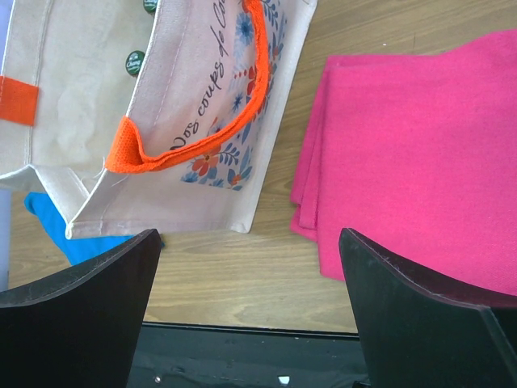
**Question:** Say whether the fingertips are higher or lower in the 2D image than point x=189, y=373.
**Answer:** Higher.

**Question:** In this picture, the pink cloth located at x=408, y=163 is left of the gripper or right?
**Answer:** Right.

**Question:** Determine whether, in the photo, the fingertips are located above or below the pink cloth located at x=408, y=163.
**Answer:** Below.

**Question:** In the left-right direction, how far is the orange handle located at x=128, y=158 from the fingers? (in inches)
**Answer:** Left: 3.3 inches.

